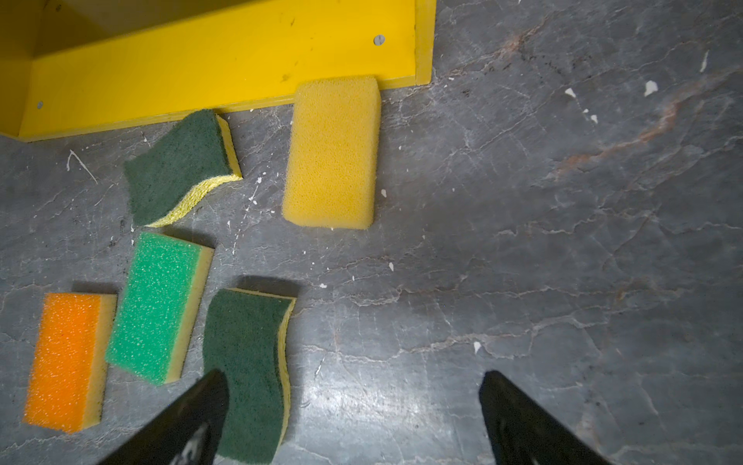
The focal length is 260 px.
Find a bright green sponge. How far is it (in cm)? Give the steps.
Pixel: (156, 315)
Edge pixels: (122, 299), (194, 319)
Size in the image = √((194 - 122)² + (319 - 299)²) = 75 px
Physical size ≈ 7.0 cm
Depth = focal length · physical size / size in the image = 260 · 7.0 / 75 = 24.3 cm
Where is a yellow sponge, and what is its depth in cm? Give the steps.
Pixel: (331, 171)
Edge pixels: (327, 226), (337, 78)
Size in the image = √((337 - 327)² + (226 - 78)²) = 148 px
Physical size ≈ 11.5 cm
Depth = focal length · physical size / size in the image = 260 · 11.5 / 148 = 20.2 cm
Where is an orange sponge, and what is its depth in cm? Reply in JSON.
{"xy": [68, 370], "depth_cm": 24.6}
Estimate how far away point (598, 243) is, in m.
0.176
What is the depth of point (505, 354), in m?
0.180
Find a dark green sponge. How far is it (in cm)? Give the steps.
Pixel: (189, 162)
Edge pixels: (129, 202), (230, 136)
Size in the image = √((230 - 129)² + (202 - 136)²) = 121 px
Physical size ≈ 11.5 cm
Depth = focal length · physical size / size in the image = 260 · 11.5 / 121 = 24.7 cm
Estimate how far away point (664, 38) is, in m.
0.183
